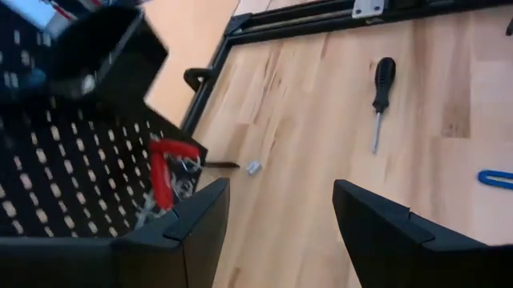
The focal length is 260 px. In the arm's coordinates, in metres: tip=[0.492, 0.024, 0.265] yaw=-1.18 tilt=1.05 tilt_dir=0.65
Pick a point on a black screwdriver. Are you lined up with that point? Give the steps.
Black screwdriver: at (385, 69)
Where the gripper would land if lowered straight down: (361, 283)
Gap right in the image ~ 0.102 m
Gap up in the image ~ 0.267 m
Image right, in the arm's axes = (cos(yaw), sin(yaw)) = (cos(-1.18), sin(-1.18)) = (0.381, -0.925)
Image up, in the arm's axes = (-sin(yaw), cos(yaw)) = (0.925, 0.381)
Move = gap right * image right + gap up * image up = 0.102 * (0.381, -0.925) + 0.267 * (0.925, 0.381) = (0.286, 0.007) m
New position = tip + move = (0.492, 0.024) + (0.286, 0.007) = (0.778, 0.031) m
Distance to move = sqrt(0.286**2 + 0.007**2) = 0.286 m
Lined up (within 0.02 m)? 0.286 >= 0.02, so no
